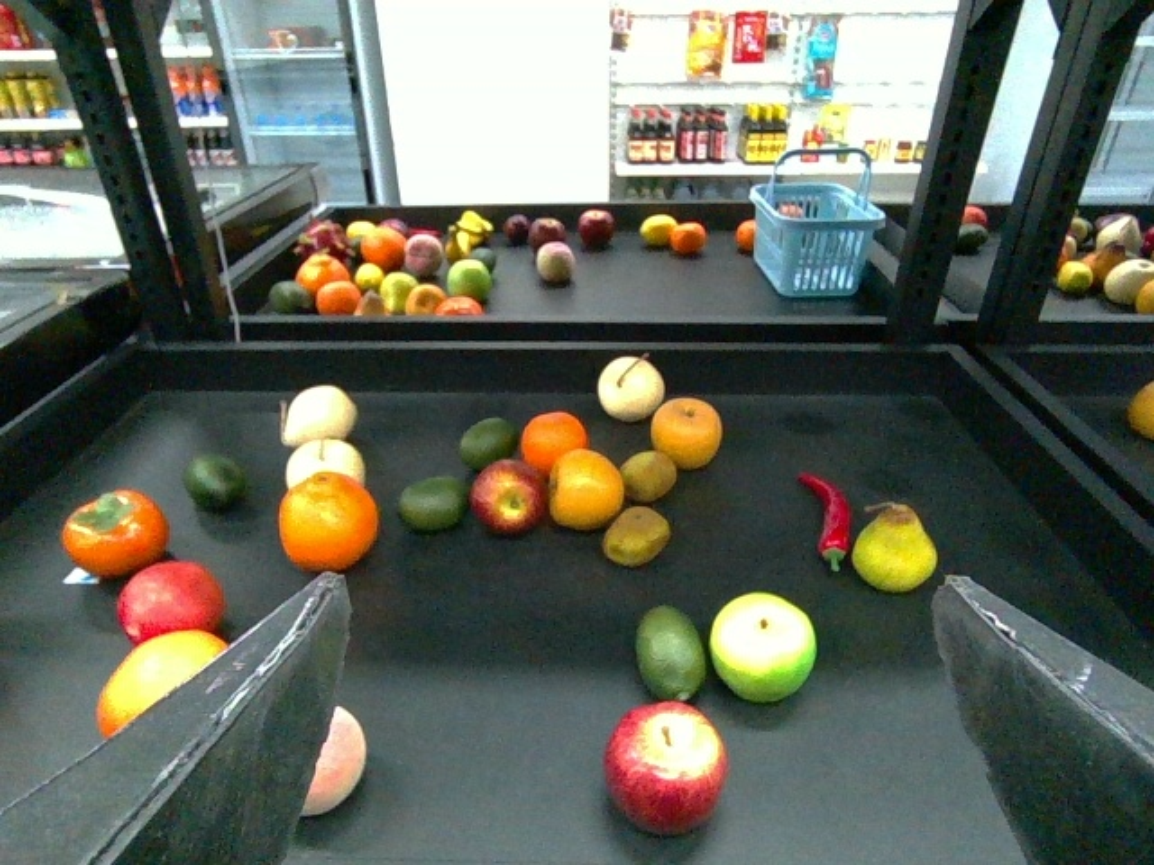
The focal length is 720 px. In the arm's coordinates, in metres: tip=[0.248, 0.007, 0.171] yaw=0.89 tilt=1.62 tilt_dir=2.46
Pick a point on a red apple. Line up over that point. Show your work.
Red apple: pixel (668, 763)
Going straight down, the gripper lands: below the image
Gap right in the image ≈ 0.042 m
Gap up in the image ≈ 0.245 m
Image right, in the arm's axes = (cos(yaw), sin(yaw)) = (cos(0.89), sin(0.89)) = (0.629, 0.777)
Image up, in the arm's axes = (-sin(yaw), cos(yaw)) = (-0.777, 0.629)
Move = gap right * image right + gap up * image up = 0.042 * (0.629, 0.777) + 0.245 * (-0.777, 0.629) = (-0.164, 0.187) m
New position = tip + move = (0.248, 0.007) + (-0.164, 0.187) = (0.084, 0.194) m
Distance to move = sqrt((-0.164)^2 + 0.187^2) = 0.249 m
Lined up before moving (within 0.02 m)? 0.249 >= 0.02, so no
